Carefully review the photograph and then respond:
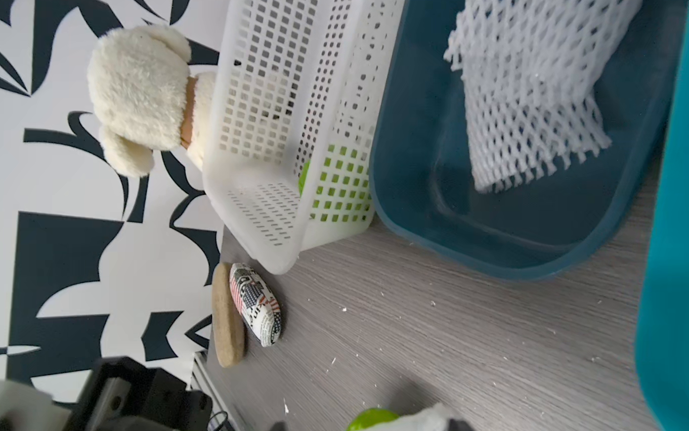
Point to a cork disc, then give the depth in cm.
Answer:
(228, 322), 55.1 cm

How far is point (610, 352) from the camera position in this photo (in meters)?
0.17

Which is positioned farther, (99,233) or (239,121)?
(99,233)

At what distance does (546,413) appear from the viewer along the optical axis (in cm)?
19.6

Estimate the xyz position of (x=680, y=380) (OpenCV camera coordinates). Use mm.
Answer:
(92, 42, 81)

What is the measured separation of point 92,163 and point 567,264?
28.03 inches

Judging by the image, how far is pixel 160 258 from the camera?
700 millimetres

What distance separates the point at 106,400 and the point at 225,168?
321mm

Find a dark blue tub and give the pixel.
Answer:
(486, 256)

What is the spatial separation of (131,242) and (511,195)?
675 mm

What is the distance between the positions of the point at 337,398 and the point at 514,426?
0.21 meters

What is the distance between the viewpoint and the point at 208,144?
44.1 centimetres

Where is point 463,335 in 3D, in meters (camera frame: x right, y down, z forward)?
(0.093, 0.088, 0.252)

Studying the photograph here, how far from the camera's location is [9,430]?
104 mm

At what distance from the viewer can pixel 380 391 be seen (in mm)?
319

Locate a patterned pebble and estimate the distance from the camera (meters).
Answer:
(256, 308), 0.462 meters

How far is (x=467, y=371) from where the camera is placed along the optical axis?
0.24m

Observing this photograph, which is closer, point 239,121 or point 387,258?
point 387,258

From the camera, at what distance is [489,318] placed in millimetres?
237

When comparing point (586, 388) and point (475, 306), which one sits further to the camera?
point (475, 306)
